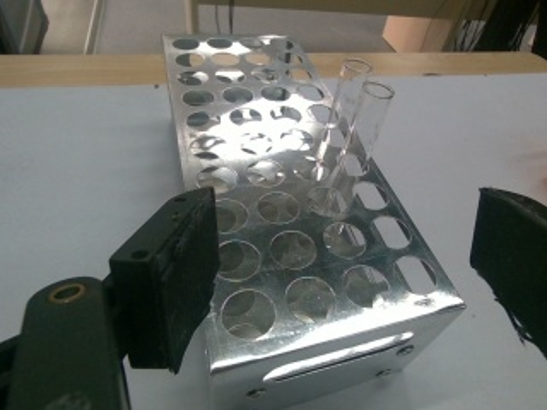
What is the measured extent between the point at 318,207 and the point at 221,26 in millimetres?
1535

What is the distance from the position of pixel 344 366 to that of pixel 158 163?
20.5cm

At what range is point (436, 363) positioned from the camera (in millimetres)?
199

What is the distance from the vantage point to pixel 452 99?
403mm

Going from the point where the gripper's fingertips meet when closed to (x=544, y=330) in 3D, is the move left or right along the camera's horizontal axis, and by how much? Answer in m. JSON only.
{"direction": "right", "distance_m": 0.035}

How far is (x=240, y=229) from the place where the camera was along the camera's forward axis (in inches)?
6.27

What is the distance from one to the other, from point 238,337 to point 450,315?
85 mm

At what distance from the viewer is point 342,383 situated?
177 millimetres

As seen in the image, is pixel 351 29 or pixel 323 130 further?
pixel 351 29

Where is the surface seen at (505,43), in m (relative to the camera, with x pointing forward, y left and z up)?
(1.296, -0.860, 0.601)

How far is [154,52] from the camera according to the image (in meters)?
1.798

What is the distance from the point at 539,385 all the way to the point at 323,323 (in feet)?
0.512

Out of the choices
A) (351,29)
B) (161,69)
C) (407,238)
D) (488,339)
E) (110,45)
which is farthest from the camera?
(351,29)

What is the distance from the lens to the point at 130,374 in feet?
0.612

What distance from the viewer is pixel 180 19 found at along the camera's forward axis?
6.846 feet

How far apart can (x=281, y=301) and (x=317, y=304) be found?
0.53 inches

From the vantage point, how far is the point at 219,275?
143 mm

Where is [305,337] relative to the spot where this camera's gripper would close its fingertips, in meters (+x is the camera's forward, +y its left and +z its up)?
(0.019, 0.009, -0.044)

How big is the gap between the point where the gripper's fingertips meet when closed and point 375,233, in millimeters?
61

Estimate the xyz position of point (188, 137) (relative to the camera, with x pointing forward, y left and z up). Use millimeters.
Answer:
(200, 44, 36)

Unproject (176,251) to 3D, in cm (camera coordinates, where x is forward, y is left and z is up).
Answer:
(7.4, 1.9, -0.9)

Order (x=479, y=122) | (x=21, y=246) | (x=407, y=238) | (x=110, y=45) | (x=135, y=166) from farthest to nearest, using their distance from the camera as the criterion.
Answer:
1. (x=110, y=45)
2. (x=479, y=122)
3. (x=135, y=166)
4. (x=21, y=246)
5. (x=407, y=238)

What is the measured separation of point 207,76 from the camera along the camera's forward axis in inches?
9.56

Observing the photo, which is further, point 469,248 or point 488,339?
point 469,248

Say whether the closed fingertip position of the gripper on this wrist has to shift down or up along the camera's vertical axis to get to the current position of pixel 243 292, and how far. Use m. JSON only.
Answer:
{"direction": "down", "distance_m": 0.031}

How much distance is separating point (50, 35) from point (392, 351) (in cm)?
214.0
